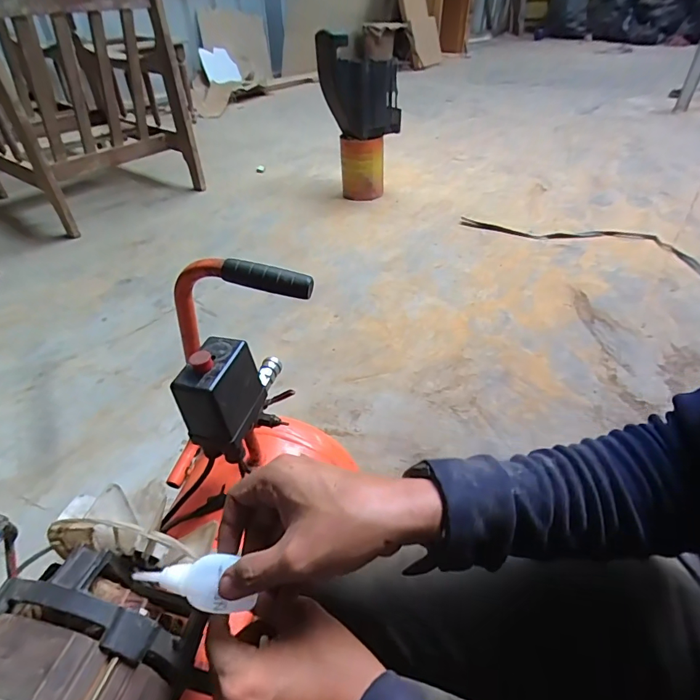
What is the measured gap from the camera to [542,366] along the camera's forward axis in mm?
1054

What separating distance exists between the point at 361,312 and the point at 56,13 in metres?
1.441

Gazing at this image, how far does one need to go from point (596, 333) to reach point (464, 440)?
0.549 m

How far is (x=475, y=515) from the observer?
0.261m

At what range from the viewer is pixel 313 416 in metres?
0.940

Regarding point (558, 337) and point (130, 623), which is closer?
point (130, 623)

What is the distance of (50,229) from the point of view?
1.723 metres

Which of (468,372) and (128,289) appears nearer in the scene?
(468,372)

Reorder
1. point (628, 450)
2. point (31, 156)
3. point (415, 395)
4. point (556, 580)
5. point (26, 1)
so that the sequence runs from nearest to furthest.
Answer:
point (628, 450)
point (556, 580)
point (415, 395)
point (26, 1)
point (31, 156)

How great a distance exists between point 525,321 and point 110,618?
1.131 meters

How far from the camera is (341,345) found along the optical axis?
112.5 cm

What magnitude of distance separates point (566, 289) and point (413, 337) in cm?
52.6

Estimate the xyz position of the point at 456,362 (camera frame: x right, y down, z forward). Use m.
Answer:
(0.261, 0.029, 1.062)

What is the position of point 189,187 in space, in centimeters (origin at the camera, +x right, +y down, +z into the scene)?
(-76.1, -77.3, 206.2)

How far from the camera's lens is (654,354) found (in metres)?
1.085

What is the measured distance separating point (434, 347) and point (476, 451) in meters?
0.336

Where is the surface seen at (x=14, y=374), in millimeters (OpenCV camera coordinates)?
(-816, 61, 1057)

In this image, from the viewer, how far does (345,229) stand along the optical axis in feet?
5.416

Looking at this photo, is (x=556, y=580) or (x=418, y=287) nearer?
(x=556, y=580)

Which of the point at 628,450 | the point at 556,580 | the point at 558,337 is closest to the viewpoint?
the point at 628,450

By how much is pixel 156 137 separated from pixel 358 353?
61.06 inches

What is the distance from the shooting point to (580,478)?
29.1cm

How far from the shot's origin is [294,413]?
93.7cm
